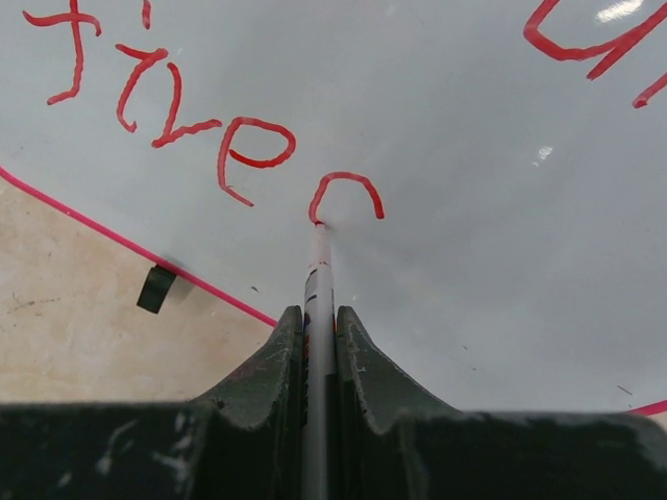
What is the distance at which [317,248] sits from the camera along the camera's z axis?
0.171 metres

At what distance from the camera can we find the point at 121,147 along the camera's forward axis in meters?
0.195

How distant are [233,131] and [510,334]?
147mm

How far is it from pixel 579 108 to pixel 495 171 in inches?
1.20

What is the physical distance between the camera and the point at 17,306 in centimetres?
27.4

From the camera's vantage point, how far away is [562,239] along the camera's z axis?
15.6 cm

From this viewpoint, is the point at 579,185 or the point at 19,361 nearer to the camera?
the point at 579,185

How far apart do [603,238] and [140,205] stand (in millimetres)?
199

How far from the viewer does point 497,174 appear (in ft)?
0.481

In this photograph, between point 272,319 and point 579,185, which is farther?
point 272,319

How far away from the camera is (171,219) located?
220 millimetres

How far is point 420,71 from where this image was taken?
0.131m

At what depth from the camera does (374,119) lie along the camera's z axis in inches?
5.79

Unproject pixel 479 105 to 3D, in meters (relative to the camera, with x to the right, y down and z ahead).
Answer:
(0.043, -0.043, 0.133)

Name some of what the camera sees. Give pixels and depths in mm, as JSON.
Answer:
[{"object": "board", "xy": [478, 260], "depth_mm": 176}, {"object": "white marker", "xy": [319, 302], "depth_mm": 133}]

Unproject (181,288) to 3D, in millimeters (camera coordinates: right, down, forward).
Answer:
(-95, 24, 281)

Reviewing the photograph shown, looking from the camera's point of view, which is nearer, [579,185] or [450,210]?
[579,185]

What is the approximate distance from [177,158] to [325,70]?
0.082m
